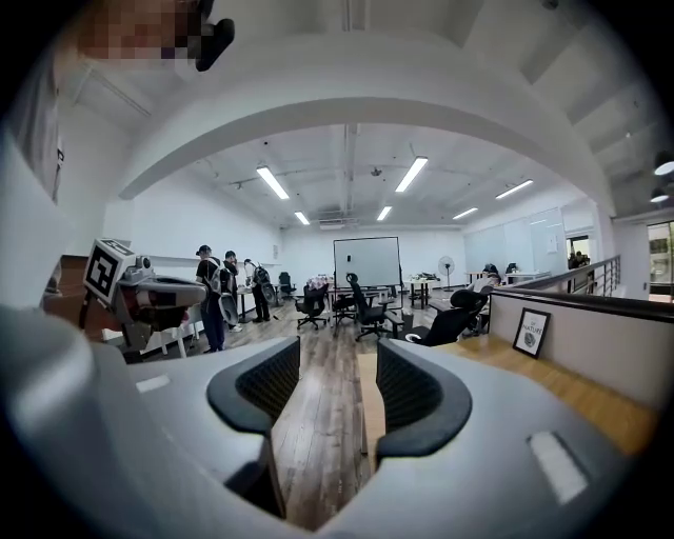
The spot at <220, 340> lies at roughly 2.05 metres from the camera.
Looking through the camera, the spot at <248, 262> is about 3.67 metres away.
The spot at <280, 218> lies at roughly 5.94 metres from the camera.
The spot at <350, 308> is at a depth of 3.81 metres.
